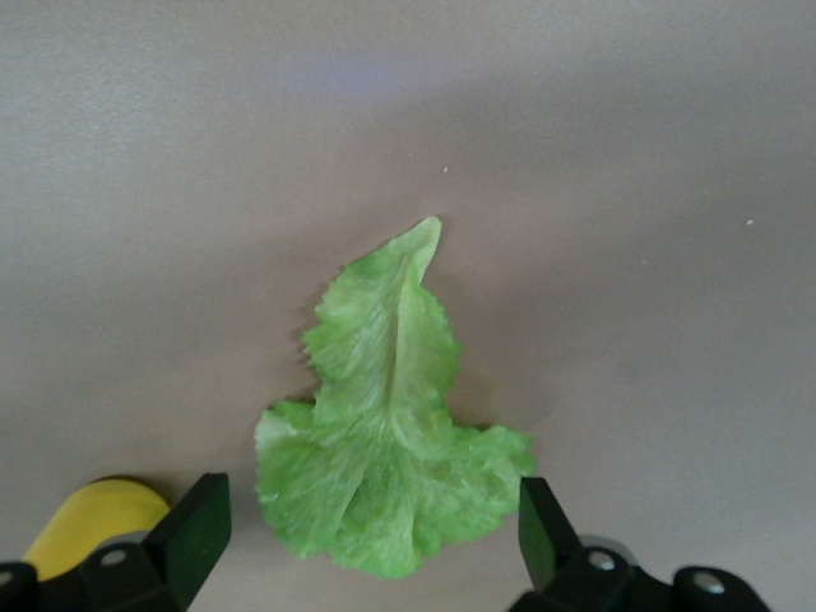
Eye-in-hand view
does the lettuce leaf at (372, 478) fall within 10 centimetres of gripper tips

yes

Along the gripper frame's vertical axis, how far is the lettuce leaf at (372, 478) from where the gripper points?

down by 2.2 centimetres

